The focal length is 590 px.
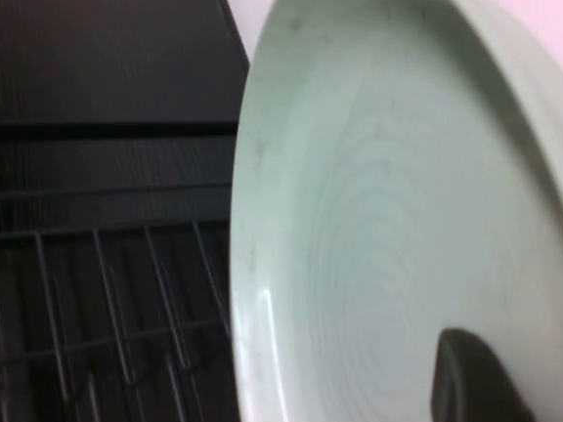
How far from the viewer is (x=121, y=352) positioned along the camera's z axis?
0.304m

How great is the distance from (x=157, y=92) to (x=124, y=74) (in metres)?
0.026

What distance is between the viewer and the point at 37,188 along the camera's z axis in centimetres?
35.1

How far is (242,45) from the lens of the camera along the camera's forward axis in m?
0.479

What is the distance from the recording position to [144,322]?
1.056 feet

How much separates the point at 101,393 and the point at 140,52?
0.250 meters

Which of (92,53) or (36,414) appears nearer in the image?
(36,414)

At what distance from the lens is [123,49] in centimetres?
43.1

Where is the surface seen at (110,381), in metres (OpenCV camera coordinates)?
(-0.086, 0.087, 0.301)

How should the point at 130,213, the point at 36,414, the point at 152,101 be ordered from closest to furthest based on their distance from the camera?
the point at 36,414, the point at 130,213, the point at 152,101

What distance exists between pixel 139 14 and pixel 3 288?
0.244 meters

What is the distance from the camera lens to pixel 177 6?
0.474 meters

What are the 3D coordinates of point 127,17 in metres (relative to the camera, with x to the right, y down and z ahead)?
(-0.116, -0.146, 0.448)

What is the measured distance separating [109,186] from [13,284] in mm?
87

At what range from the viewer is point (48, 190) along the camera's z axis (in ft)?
1.147

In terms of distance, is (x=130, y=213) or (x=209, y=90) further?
(x=209, y=90)

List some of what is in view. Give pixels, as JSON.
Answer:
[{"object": "rack wires", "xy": [82, 290]}]

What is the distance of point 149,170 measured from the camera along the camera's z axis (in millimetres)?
387
